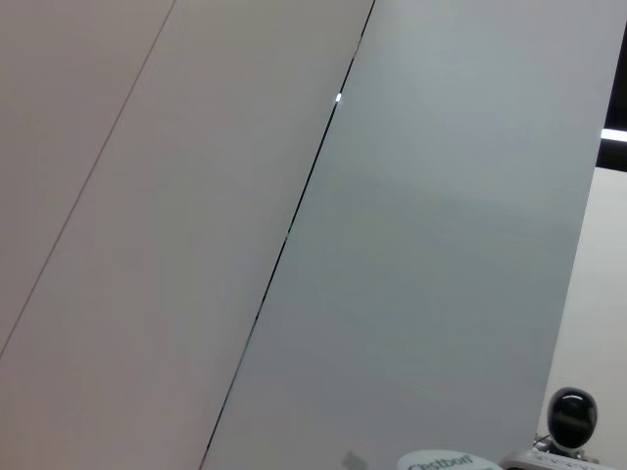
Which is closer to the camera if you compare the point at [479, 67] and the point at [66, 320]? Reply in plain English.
The point at [66, 320], it seems.

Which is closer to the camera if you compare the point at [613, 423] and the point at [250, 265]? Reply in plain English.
The point at [250, 265], it seems.

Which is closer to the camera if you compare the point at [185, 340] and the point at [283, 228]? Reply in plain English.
The point at [185, 340], it seems.

